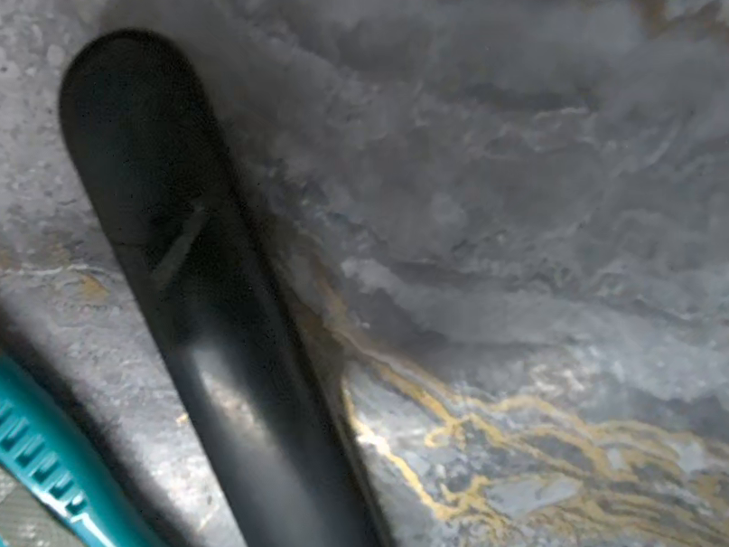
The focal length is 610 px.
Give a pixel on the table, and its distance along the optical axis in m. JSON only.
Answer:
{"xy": [591, 99], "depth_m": 0.122}

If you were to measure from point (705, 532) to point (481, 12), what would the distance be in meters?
0.103

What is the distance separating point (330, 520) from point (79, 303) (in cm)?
6.8

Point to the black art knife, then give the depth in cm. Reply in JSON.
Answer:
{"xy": [206, 305], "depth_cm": 11.3}

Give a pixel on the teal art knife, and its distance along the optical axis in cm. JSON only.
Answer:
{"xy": [65, 503], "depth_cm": 12.4}

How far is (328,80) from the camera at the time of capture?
0.384 ft

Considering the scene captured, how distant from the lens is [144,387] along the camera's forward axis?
0.131 meters

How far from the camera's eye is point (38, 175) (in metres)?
0.116

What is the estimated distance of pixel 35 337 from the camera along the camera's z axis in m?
0.126

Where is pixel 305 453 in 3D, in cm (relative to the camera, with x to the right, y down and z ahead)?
(-1.3, 3.4, 12.5)

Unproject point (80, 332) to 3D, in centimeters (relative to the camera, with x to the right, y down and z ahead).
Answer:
(-6.3, 1.3, 12.6)

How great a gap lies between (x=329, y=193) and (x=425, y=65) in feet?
0.089

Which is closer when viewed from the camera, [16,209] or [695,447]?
[16,209]

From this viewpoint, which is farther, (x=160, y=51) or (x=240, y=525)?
(x=240, y=525)

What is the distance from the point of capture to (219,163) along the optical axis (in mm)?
109

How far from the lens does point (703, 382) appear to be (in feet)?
0.452

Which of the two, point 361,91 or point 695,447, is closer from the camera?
point 361,91

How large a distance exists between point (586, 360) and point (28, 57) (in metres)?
0.123

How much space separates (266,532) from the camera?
0.130 meters

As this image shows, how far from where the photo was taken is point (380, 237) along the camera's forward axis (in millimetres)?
126
